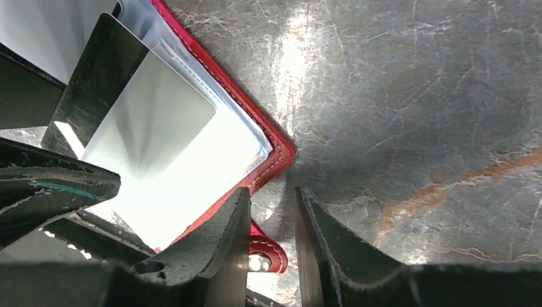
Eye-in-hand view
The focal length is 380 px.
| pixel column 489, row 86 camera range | 109 millimetres |
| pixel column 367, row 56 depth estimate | 120 millimetres |
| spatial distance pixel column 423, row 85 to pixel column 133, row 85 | 107 millimetres |
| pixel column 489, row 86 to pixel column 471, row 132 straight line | 15 millimetres |
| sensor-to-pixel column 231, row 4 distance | 134 millimetres |
